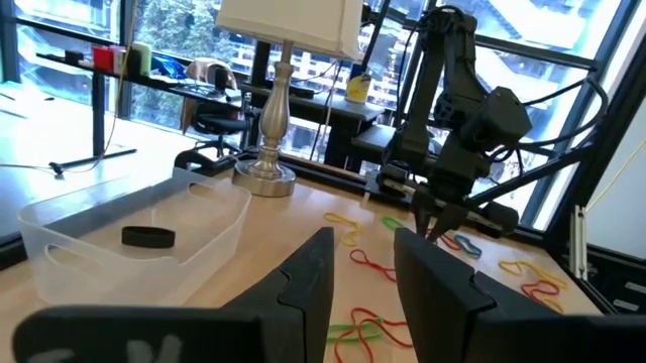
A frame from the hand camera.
The photo places the bin seen at x=192, y=264 at a depth of 30.7 centimetres.
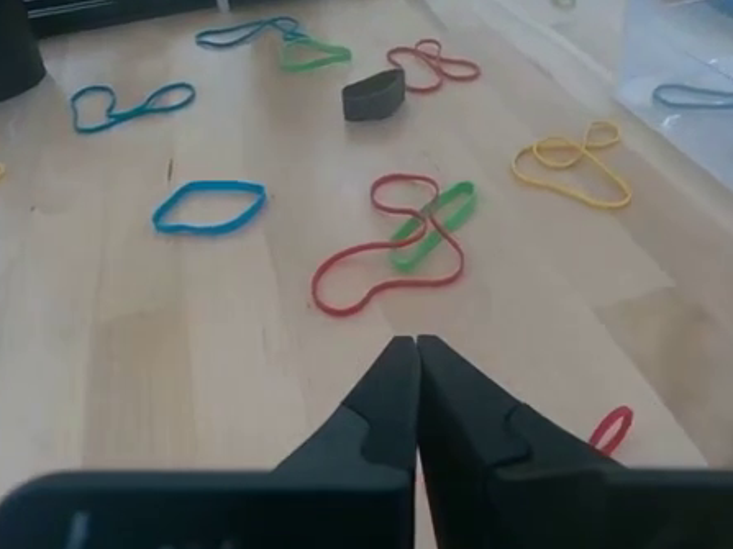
The photo places the spot at x=617, y=92 at a depth of 38.6 centimetres.
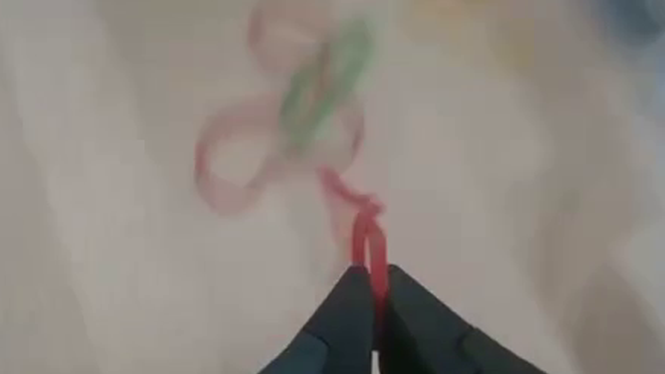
The photo places the spot at x=435, y=125 at a depth of 25.8 centimetres.
